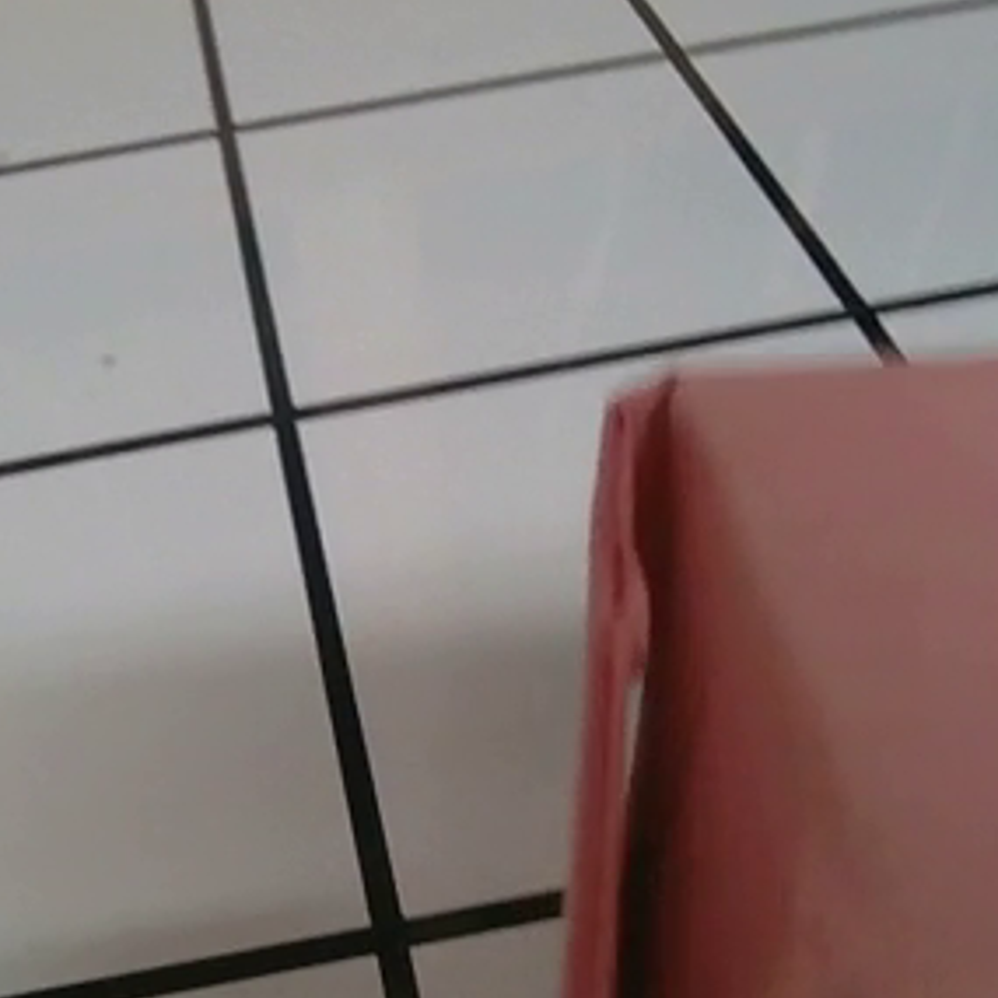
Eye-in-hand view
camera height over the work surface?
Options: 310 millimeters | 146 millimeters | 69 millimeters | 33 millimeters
146 millimeters
